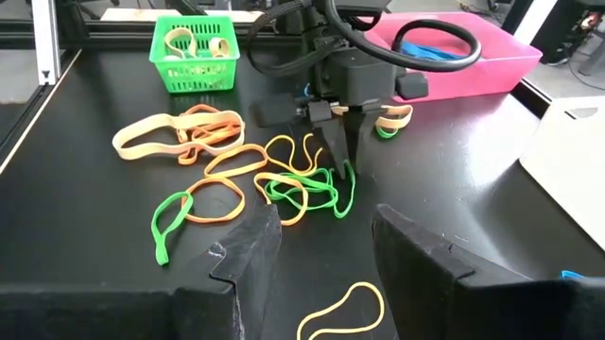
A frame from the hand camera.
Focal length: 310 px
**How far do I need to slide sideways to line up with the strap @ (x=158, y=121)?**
Left: 18.4cm.

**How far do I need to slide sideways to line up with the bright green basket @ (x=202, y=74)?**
Left: 14.4cm.

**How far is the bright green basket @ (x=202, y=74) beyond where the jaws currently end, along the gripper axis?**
33.6cm.

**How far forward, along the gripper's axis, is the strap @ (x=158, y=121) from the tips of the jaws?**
27.0cm.

